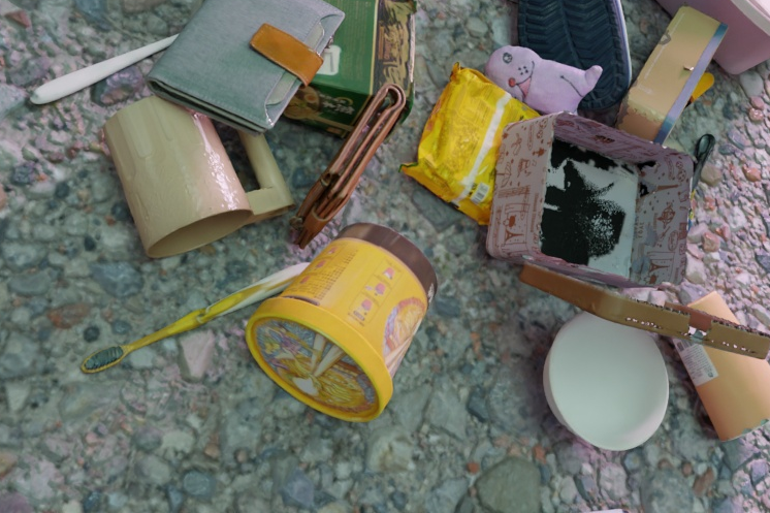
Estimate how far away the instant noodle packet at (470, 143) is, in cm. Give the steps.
Edges: (501, 88), (442, 200)
Physical span ~ 11.6 cm
Span in the image = sqrt((501 - 442)**2 + (200 - 88)**2) = 127 px
Focal length ~ 950 px
Distance from the camera = focal length * physical span / span in the image = 950 * 11.6 / 127 = 86.8 cm
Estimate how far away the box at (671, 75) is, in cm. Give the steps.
Edges: (709, 16), (637, 136)
Physical span ~ 14.3 cm
Span in the image = sqrt((709 - 637)**2 + (136 - 16)**2) = 140 px
Distance from the camera = focal length * physical span / span in the image = 950 * 14.3 / 140 = 97.0 cm
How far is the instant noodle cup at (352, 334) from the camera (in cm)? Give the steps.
Edges: (386, 226), (298, 400)
Physical span ~ 15.0 cm
Span in the image = sqrt((386 - 298)**2 + (400 - 226)**2) = 195 px
Distance from the camera = focal length * physical span / span in the image = 950 * 15.0 / 195 = 73.1 cm
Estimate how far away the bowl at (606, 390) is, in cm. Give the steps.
Edges: (601, 318), (601, 449)
Physical span ~ 11.4 cm
Span in the image = 449 - 318 = 131 px
Distance from the camera = focal length * physical span / span in the image = 950 * 11.4 / 131 = 82.7 cm
